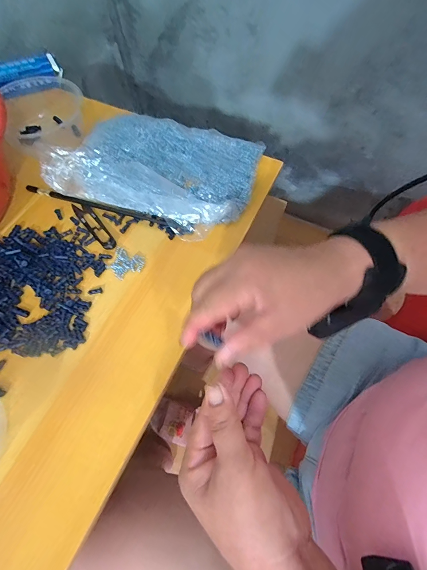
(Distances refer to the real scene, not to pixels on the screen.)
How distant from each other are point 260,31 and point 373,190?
1.492ft

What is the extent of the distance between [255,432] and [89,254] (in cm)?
27.7

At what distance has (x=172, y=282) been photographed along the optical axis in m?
0.35

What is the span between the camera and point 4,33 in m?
0.52

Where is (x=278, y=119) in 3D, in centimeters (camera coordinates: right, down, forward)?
(16.1, -41.0, 71.7)

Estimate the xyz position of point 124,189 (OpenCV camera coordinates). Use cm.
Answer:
(-11.6, -12.5, 37.9)

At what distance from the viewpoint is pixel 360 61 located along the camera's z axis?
55.6 cm

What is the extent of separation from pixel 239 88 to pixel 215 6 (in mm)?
154

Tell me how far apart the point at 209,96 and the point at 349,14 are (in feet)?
1.13

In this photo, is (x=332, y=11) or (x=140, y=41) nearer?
(x=332, y=11)

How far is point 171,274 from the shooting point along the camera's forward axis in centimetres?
35.1

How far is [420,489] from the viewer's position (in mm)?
190

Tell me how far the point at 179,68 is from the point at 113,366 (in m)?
0.75

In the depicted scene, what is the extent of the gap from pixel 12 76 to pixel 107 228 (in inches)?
13.74

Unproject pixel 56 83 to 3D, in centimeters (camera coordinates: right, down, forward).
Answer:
(-27.2, -34.8, 50.0)

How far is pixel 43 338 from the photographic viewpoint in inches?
12.30

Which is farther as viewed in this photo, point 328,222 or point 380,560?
point 328,222

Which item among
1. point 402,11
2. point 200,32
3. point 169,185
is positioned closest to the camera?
point 169,185

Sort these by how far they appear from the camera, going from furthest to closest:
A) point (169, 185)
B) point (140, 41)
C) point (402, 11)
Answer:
1. point (140, 41)
2. point (402, 11)
3. point (169, 185)

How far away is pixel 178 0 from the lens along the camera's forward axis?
605mm

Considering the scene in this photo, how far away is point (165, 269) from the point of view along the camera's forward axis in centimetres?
35.5

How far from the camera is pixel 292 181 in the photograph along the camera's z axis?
848mm
